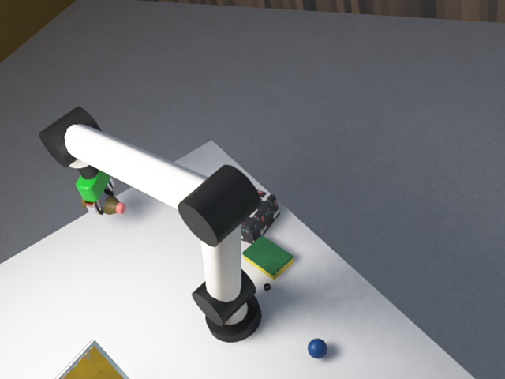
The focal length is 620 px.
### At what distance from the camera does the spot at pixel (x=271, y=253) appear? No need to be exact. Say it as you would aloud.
One hundred fifty-five centimetres.

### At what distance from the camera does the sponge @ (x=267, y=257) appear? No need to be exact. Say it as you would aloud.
One hundred fifty-four centimetres.

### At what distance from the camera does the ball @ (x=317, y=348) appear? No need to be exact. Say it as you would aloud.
One hundred thirty-one centimetres.

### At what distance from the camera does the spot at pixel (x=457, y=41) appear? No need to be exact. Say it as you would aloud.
Three hundred thirty-four centimetres.

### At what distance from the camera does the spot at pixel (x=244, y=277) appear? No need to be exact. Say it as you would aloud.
One hundred thirty-six centimetres.

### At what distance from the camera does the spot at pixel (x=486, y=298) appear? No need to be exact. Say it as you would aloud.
Two hundred twenty-one centimetres.

